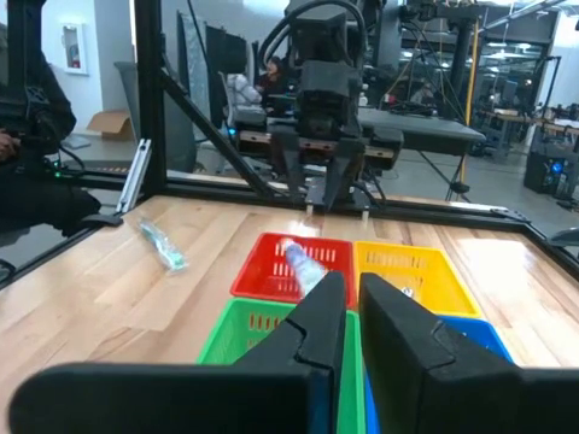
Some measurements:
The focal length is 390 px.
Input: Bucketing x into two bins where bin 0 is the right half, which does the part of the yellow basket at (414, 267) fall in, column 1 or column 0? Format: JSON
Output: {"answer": "column 0"}
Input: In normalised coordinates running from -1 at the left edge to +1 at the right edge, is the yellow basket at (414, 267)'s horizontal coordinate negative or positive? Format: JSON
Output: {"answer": "positive"}
